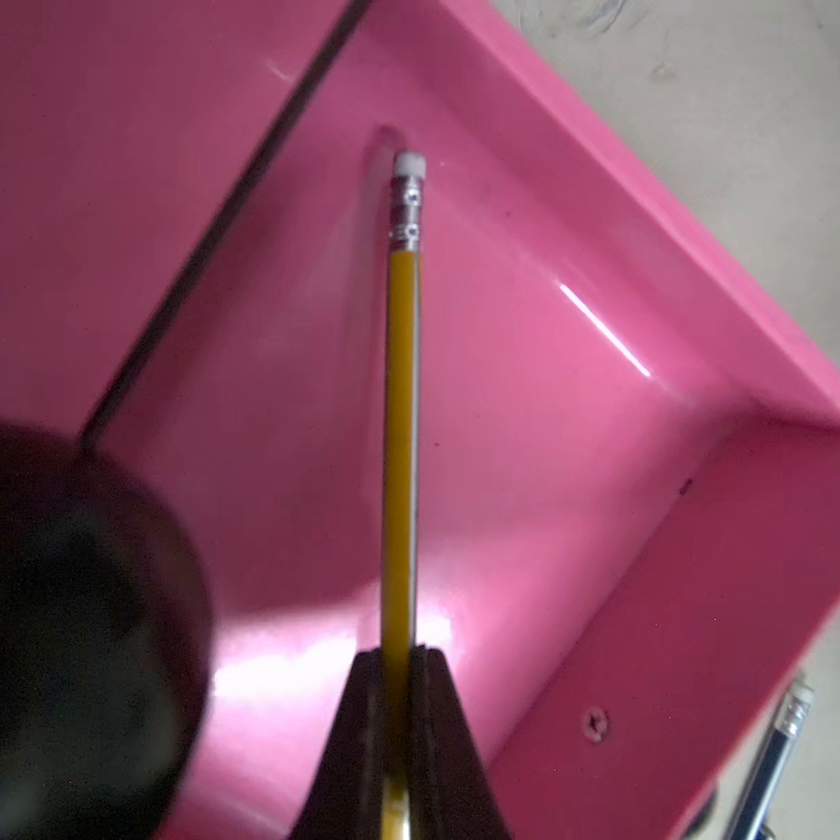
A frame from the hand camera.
What is the up/down distance the TCP must travel in the tool frame to align with the yellow pencil in cm? 8.5 centimeters up
Looking at this photo, what's the depth of the yellow pencil in cm? Approx. 9.0 centimeters
